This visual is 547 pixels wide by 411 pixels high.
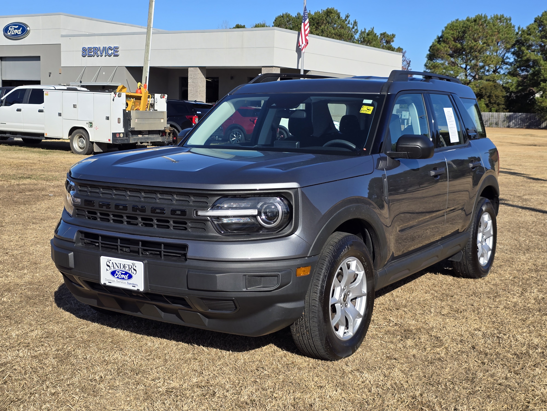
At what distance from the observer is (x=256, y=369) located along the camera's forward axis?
3.79 meters

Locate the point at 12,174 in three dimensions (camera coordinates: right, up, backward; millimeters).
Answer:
(-6030, 725, -13500)

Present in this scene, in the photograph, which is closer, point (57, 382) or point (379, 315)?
point (57, 382)

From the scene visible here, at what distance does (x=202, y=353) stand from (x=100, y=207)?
1.22 meters

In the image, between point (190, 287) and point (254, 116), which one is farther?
point (254, 116)

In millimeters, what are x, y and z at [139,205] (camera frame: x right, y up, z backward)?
(-819, -1, -3561)

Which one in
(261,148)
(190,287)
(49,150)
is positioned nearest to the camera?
(190,287)

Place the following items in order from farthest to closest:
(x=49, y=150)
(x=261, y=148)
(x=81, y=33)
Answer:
(x=81, y=33), (x=49, y=150), (x=261, y=148)

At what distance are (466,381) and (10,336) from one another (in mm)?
3162

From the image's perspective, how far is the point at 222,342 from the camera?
425 centimetres

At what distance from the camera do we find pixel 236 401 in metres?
3.37

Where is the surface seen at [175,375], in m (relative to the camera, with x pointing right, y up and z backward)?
(-0.61, -1.07, -3.67)

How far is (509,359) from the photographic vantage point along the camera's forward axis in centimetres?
407

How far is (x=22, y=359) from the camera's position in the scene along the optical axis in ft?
12.6

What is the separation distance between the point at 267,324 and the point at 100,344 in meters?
1.38

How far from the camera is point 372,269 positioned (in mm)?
4156

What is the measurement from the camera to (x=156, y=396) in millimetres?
3396

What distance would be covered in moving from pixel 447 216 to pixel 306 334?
7.34 ft

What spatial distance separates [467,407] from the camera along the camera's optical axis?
3365mm

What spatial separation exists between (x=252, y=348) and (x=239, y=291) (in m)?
0.97

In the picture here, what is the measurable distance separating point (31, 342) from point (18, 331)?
0.83 feet

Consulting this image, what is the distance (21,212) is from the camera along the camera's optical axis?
9.05 metres

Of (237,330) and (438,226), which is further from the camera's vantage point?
(438,226)
